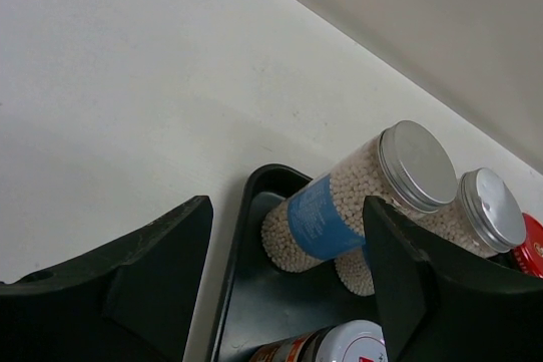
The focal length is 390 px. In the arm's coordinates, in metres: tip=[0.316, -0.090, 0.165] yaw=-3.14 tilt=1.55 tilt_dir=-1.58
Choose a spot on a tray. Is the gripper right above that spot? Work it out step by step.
Tray: at (268, 305)
Going straight down, the gripper lands at: (148, 306)
Gap right in the picture ≈ 0.088 m
Gap up in the picture ≈ 0.017 m
Picture right, in the arm's axes = (cos(yaw), sin(yaw)) = (cos(-3.14), sin(-3.14)) = (-1.000, -0.002)
Picture up, in the arm's axes = (-sin(yaw), cos(yaw)) = (0.002, -1.000)
Move = gap right * picture right + gap up * picture up = 0.088 * (-1.000, -0.002) + 0.017 * (0.002, -1.000) = (-0.088, -0.017) m
Target = tip + move = (0.316, -0.090) + (-0.088, -0.017) = (0.228, -0.107) m
Length of the move = sqrt((-0.088)^2 + (-0.017)^2) = 0.090 m
Lined up (within 0.02 m)? 0.090 >= 0.02, so no
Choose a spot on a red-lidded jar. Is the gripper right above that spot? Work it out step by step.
Red-lidded jar: at (538, 258)
Going straight down, the gripper lands at: (148, 306)
Gap right in the picture ≈ 0.245 m
Gap up in the picture ≈ 0.046 m
Picture right, in the arm's axes = (cos(yaw), sin(yaw)) = (cos(-3.14), sin(-3.14)) = (-1.000, -0.002)
Picture up, in the arm's axes = (-sin(yaw), cos(yaw)) = (0.002, -1.000)
Move = gap right * picture right + gap up * picture up = 0.245 * (-1.000, -0.002) + 0.046 * (0.002, -1.000) = (-0.245, -0.046) m
Target = tip + move = (0.316, -0.090) + (-0.245, -0.046) = (0.071, -0.136) m
Length of the move = sqrt((-0.245)^2 + (-0.046)^2) = 0.249 m
Lined up (within 0.02 m)? 0.249 >= 0.02, so no
